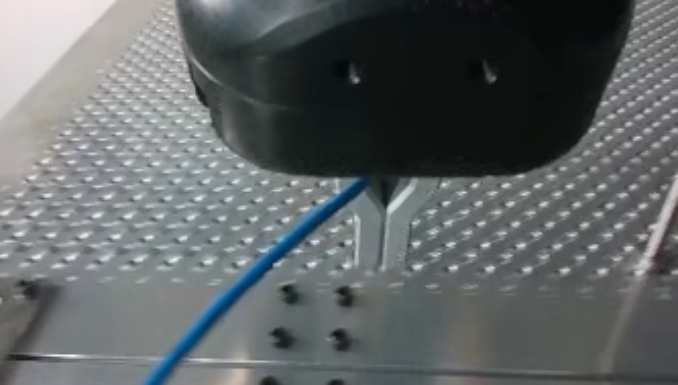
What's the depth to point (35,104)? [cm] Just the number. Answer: 51.3
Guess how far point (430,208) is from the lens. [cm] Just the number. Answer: 39.0
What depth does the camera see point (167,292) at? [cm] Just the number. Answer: 33.3
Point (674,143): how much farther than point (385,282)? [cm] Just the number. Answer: 10.4
